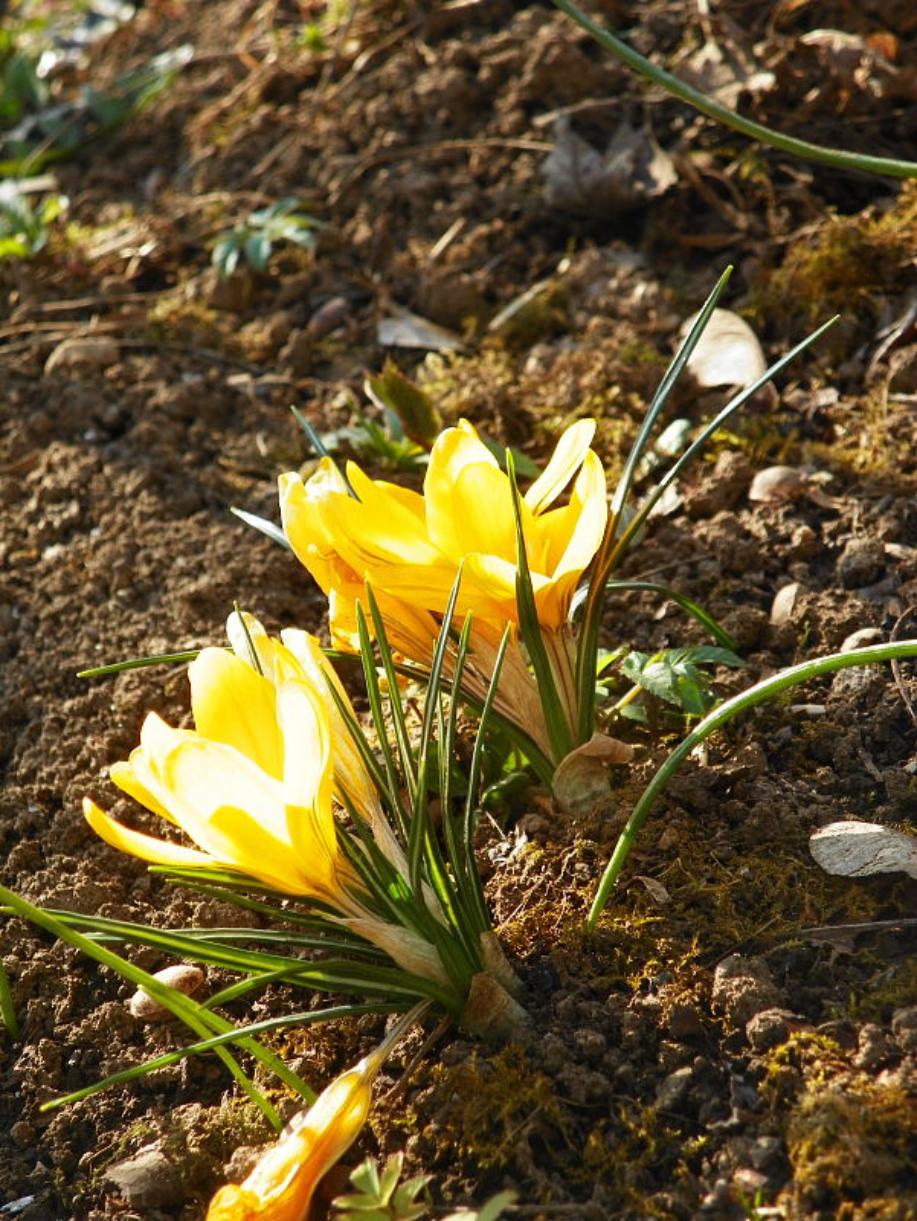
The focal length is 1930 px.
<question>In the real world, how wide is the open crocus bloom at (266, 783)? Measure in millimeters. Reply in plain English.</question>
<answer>Probably around 40 mm.</answer>
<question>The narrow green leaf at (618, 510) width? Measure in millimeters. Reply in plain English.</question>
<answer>Somewhere near 3 mm.</answer>
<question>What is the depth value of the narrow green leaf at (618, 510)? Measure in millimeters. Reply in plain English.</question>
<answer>It's 348 mm away.</answer>
